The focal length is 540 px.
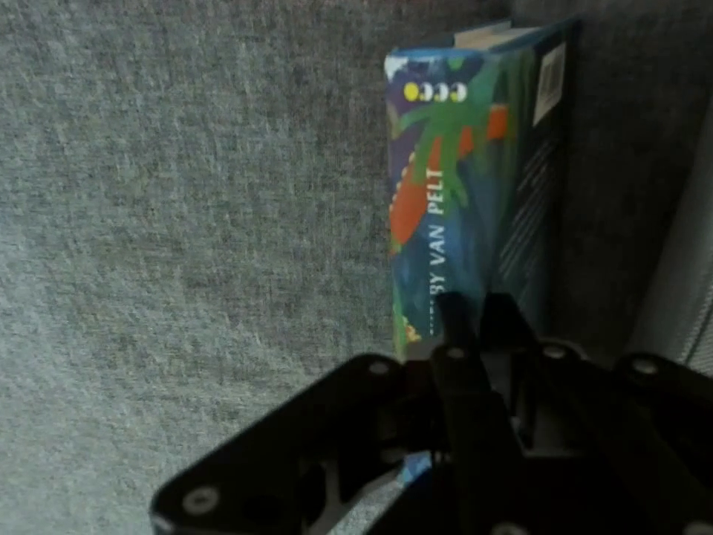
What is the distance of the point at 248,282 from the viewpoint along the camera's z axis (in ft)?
1.09

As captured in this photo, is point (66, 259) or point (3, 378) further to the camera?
point (3, 378)

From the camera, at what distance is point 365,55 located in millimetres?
252

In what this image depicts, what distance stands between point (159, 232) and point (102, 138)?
0.192 ft

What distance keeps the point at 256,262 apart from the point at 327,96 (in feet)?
0.36

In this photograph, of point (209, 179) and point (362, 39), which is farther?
point (209, 179)

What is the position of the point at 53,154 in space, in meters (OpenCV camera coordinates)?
(-0.165, -0.062, 0.303)

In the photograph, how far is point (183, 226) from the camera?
1.038 feet

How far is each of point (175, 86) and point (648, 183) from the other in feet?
0.78

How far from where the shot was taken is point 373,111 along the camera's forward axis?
10.50 inches

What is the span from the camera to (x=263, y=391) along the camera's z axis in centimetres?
37.8

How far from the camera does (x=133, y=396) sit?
1.324ft

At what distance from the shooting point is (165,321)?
35.6 centimetres

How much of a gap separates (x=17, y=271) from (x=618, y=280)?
36.9cm

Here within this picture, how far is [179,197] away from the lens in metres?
0.31

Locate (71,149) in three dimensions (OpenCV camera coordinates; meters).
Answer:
(-0.153, -0.064, 0.300)

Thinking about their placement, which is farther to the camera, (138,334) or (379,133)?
(138,334)
